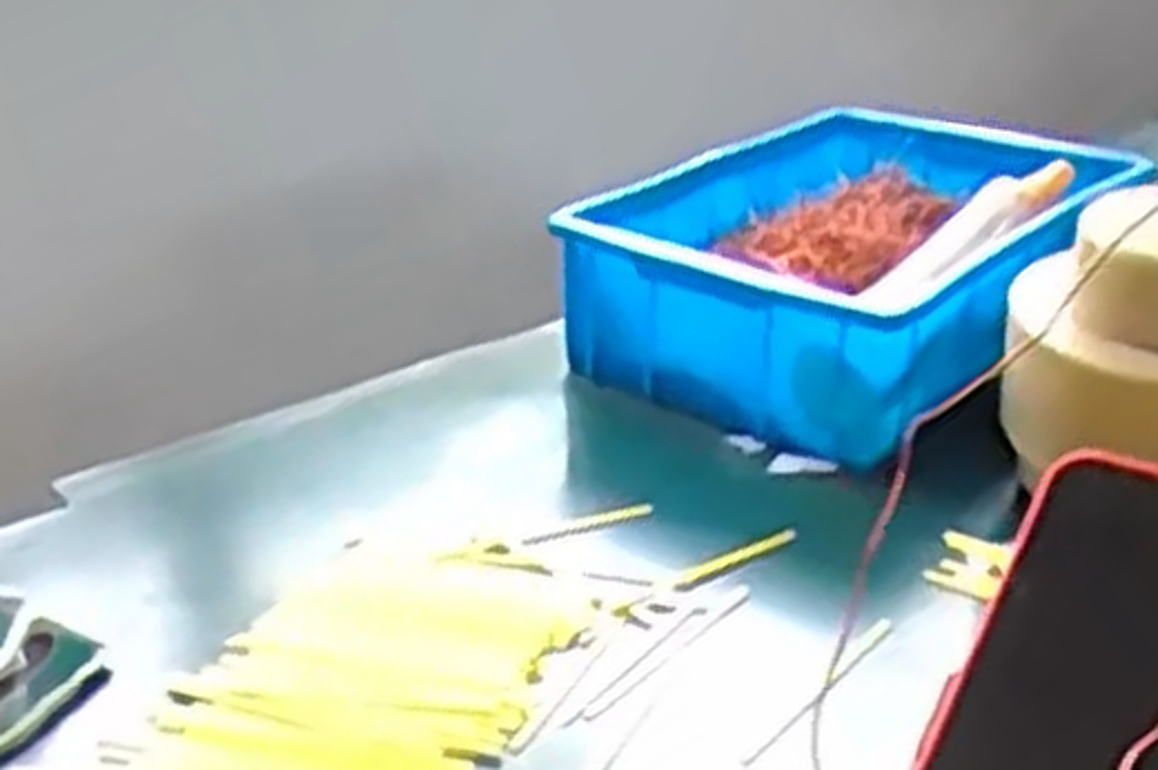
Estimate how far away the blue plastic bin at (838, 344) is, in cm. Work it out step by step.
Edge pixels: (568, 359), (1154, 169)
Physical size ≈ 33.4 cm
Size in the image = sqrt((1154 - 568)^2 + (359 - 169)^2) = 616 px
Focal length ≈ 1640 px
Depth = focal length * physical size / size in the image = 1640 * 33.4 / 616 = 88.9 cm
